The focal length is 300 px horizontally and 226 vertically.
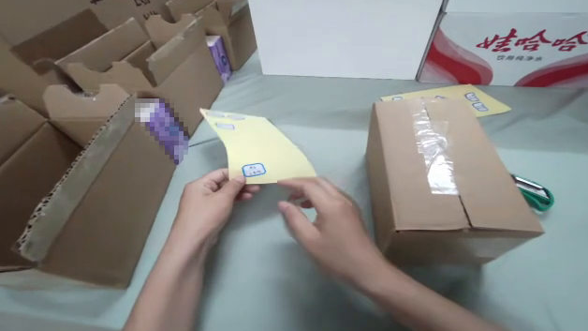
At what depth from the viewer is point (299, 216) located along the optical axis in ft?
0.929

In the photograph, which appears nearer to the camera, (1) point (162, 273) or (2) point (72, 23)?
(1) point (162, 273)

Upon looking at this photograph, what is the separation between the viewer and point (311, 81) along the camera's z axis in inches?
25.51

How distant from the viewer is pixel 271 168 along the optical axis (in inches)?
15.06

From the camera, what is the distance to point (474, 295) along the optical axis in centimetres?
33.8

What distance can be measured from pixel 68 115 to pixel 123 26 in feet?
0.805

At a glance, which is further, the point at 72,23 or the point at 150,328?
the point at 72,23

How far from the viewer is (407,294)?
252 mm

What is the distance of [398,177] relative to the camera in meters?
0.281

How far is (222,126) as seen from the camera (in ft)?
1.403

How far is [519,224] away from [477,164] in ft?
0.232

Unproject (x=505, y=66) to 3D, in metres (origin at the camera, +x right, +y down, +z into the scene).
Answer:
(0.418, -0.256, 0.539)

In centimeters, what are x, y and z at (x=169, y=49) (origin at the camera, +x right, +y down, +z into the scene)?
(-17.7, -21.5, 39.1)

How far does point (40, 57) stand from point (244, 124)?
28.1 centimetres

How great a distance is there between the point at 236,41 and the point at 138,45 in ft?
0.710

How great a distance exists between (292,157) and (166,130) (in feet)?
0.674

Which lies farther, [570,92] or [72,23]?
[570,92]

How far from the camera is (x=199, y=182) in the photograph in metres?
0.336

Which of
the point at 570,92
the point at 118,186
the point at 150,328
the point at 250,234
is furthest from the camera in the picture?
the point at 570,92

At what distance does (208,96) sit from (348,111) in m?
0.283

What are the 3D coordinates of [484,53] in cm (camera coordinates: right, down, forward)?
(36.5, -28.0, 51.7)

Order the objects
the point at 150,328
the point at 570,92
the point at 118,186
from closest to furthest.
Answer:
the point at 150,328 → the point at 118,186 → the point at 570,92

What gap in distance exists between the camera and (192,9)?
1.954 feet
